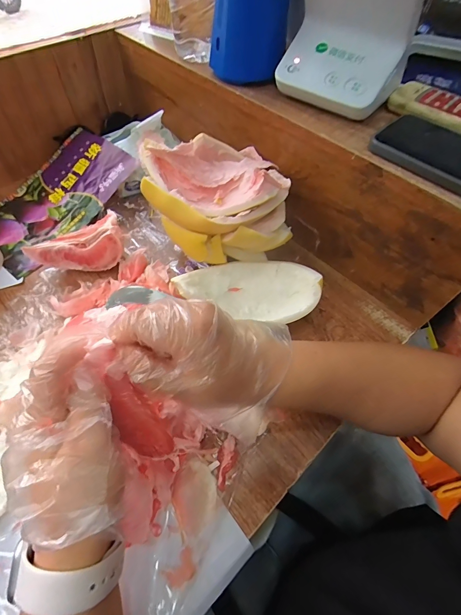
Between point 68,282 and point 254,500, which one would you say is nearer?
point 254,500

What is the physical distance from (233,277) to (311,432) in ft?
0.64

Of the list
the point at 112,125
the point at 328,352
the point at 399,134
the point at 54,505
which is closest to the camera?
the point at 54,505

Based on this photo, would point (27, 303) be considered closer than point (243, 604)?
Yes

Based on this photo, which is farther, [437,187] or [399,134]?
[399,134]

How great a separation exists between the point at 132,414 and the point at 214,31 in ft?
1.36

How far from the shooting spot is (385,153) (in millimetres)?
288

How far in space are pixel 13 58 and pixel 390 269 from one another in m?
0.55

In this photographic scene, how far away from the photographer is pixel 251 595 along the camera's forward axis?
44.1cm

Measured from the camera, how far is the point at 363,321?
0.37 metres

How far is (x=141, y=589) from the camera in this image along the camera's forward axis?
0.24m

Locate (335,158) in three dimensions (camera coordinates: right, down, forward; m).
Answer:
(0.109, -0.154, 0.319)

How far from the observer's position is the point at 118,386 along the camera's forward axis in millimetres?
209

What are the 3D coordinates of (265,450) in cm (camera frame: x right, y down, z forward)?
(3.4, 13.6, 29.5)

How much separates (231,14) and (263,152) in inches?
5.40

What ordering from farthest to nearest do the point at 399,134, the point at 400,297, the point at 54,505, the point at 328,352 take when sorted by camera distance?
the point at 399,134 → the point at 400,297 → the point at 328,352 → the point at 54,505

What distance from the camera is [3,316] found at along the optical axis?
1.193 ft

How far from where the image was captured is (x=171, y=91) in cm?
44.5

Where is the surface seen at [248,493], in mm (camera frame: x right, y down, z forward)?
(16, 166, 276)

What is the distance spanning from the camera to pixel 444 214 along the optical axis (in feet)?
0.89

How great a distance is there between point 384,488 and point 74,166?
68.3 centimetres

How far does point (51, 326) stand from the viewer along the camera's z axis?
0.36 m

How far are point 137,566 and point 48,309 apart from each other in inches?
10.84
